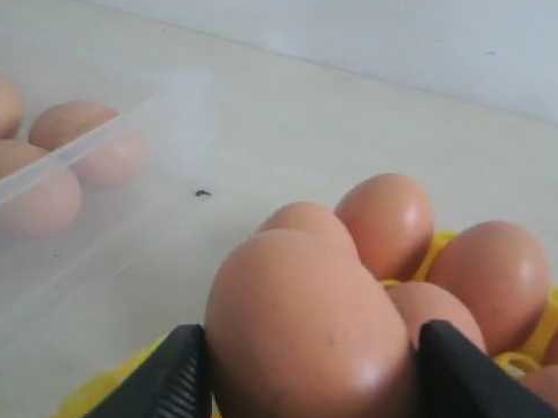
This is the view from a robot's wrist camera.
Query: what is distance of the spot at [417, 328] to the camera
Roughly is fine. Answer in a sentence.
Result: The range from the camera to the spot at [417, 328] is 6 inches.
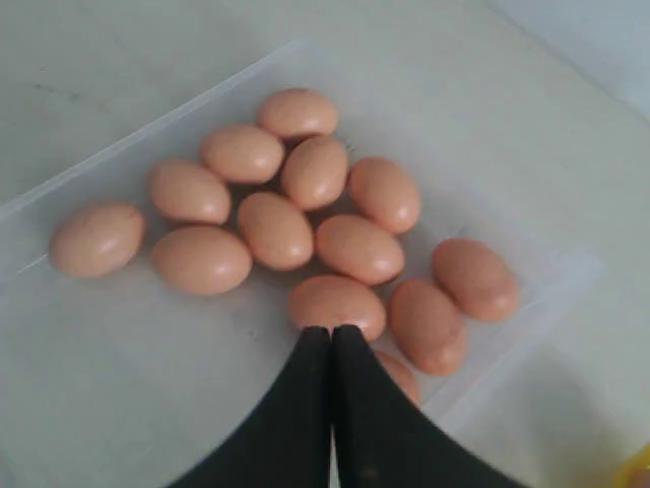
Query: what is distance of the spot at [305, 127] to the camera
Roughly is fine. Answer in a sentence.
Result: The range from the camera to the spot at [305, 127] is 13 inches.
